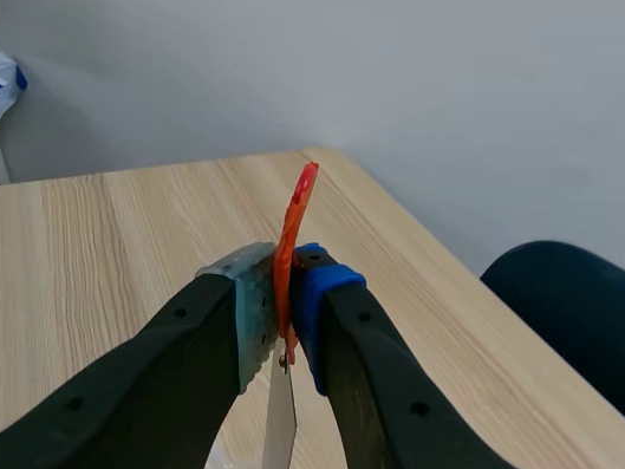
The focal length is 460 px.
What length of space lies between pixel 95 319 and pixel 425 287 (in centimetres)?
37.2

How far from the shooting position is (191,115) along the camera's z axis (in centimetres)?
83.4

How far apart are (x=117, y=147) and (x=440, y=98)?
23.67 inches

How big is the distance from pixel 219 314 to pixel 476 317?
49.5 centimetres

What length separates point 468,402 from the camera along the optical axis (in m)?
0.438

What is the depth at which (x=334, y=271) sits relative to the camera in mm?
106

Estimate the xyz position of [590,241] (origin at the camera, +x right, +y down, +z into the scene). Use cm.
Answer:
(52.5, 1.3, 84.8)

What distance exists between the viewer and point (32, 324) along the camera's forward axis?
1.505 feet

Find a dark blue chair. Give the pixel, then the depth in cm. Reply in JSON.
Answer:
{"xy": [606, 324], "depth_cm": 50.0}

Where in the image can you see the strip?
(279, 441)

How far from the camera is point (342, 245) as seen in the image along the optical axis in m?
0.614

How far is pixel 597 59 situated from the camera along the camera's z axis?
0.669 m

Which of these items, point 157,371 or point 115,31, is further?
point 115,31

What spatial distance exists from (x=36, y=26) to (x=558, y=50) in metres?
0.831

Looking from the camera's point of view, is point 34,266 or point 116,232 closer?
point 34,266

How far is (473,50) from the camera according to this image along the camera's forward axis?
69.5cm

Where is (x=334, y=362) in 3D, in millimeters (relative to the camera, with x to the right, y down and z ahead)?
(5, 26, 93)

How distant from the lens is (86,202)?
0.626 meters

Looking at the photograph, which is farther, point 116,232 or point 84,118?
point 84,118
